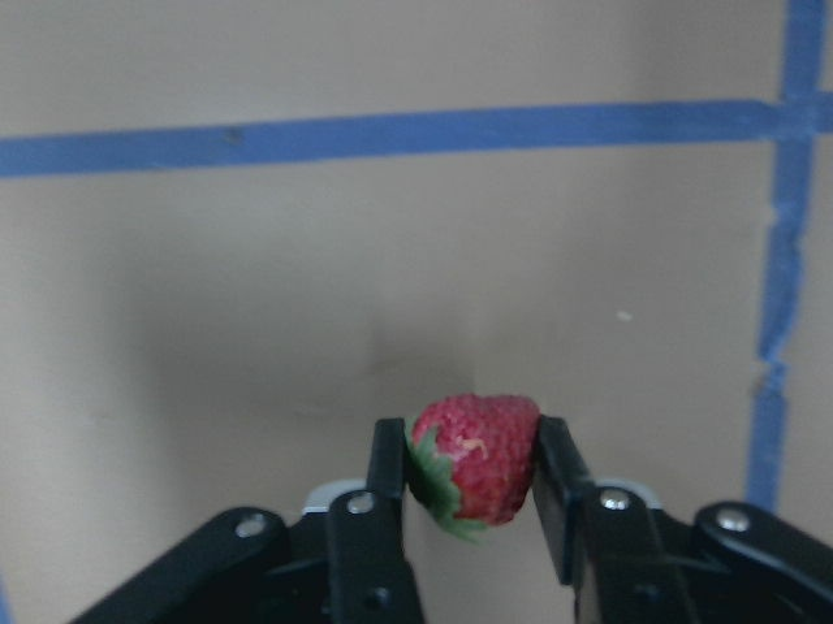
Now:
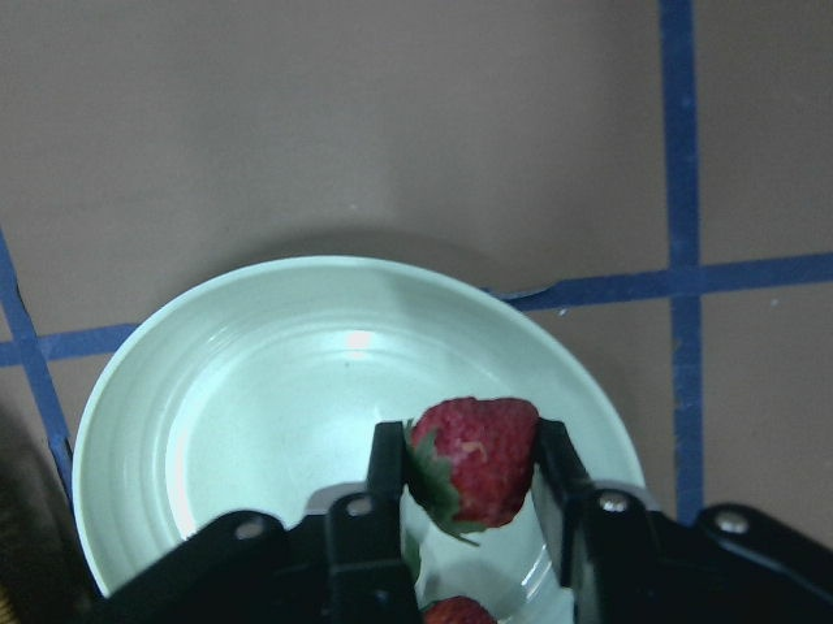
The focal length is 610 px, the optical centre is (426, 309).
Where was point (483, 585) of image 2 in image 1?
out of view
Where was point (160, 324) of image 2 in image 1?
out of view
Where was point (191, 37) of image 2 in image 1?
out of view
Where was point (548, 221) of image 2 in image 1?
out of view
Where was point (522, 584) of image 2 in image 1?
out of view
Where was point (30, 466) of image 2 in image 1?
out of view
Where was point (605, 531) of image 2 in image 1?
on the gripper
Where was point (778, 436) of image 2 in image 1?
out of view
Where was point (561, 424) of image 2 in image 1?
on the gripper
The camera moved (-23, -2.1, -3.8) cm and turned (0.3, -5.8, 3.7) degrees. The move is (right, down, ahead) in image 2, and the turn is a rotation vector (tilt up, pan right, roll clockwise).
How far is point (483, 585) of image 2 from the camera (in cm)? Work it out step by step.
In image 1: out of view, so can't triangulate
Estimated depth ~ 23.1 cm
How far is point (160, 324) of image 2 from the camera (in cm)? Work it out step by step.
In image 1: out of view, so can't triangulate
Estimated depth ~ 19.2 cm
